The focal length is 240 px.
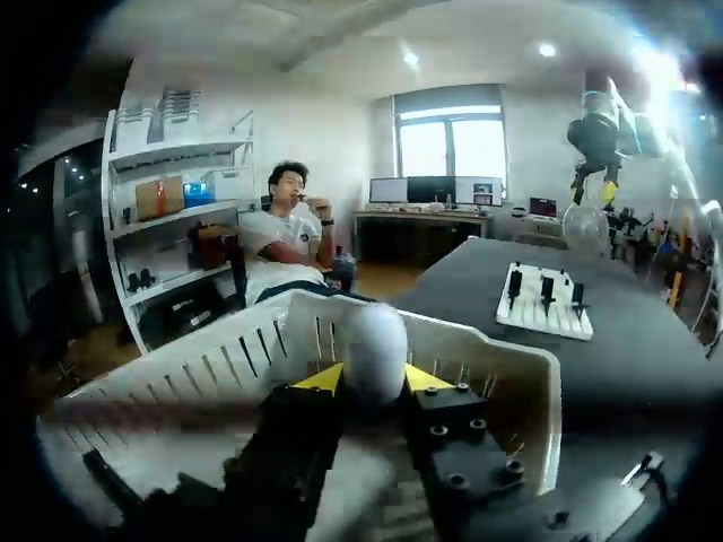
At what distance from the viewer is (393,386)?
0.293 ft

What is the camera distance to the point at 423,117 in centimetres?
281.6

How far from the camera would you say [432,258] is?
10.352 ft

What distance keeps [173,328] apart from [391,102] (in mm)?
3803

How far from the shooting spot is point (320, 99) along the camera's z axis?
2241 millimetres

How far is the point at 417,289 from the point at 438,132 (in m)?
3.222

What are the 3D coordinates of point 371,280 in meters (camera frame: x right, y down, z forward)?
(-0.011, 0.044, 2.518)

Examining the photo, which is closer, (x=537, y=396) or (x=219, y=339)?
(x=537, y=396)

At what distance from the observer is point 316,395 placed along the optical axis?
0.081 meters

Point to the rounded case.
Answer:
(374, 352)

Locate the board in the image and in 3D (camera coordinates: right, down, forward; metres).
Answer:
(546, 317), at (0.249, 0.059, 0.270)

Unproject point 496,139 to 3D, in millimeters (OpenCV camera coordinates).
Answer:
(1584, -1747, 2360)

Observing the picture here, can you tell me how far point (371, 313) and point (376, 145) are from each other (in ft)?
12.147

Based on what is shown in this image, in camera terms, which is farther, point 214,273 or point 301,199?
point 214,273

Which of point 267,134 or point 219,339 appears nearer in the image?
point 219,339

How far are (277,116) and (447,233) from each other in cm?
246.4

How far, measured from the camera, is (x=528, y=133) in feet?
6.746

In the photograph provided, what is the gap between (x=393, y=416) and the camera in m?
0.090

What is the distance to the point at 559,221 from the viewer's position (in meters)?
1.819
